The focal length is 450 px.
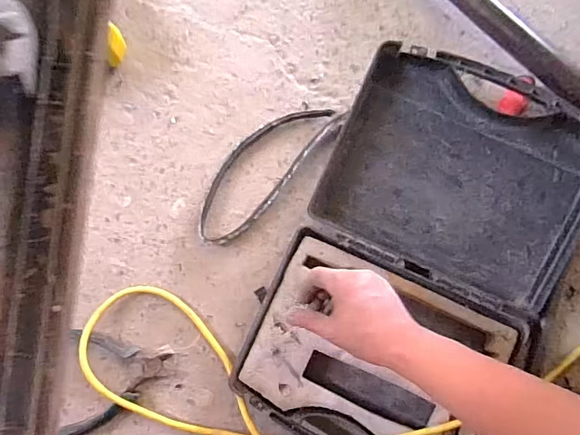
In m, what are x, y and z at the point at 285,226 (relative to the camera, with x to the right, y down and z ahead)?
(-0.006, 0.014, 0.571)

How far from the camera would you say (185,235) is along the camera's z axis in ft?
1.86

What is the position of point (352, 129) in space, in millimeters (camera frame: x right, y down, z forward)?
(74, -102, 561)

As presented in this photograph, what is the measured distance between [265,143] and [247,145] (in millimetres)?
23

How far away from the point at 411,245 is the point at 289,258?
0.15 metres

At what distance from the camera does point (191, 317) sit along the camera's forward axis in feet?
1.79

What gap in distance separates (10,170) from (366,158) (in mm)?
459

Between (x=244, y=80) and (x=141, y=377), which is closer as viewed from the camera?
(x=141, y=377)

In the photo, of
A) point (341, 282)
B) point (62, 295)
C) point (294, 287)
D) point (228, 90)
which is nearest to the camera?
point (62, 295)

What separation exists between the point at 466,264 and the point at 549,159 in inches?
5.93

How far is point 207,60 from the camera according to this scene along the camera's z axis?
614mm

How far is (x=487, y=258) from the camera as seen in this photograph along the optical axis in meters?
0.56

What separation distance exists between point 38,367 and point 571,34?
0.74 m

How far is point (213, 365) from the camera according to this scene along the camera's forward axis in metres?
0.54

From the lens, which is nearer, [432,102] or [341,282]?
[341,282]

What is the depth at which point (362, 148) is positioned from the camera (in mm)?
566

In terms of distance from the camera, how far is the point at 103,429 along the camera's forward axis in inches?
20.71

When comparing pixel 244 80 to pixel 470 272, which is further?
pixel 244 80

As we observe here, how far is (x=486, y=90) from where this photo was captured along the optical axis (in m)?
0.62

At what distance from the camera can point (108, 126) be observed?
596 millimetres

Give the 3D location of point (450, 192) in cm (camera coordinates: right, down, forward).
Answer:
(19.4, -2.7, 56.2)

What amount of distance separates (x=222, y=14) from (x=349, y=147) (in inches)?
9.79

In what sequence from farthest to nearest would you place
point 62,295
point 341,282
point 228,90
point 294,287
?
point 228,90, point 294,287, point 341,282, point 62,295
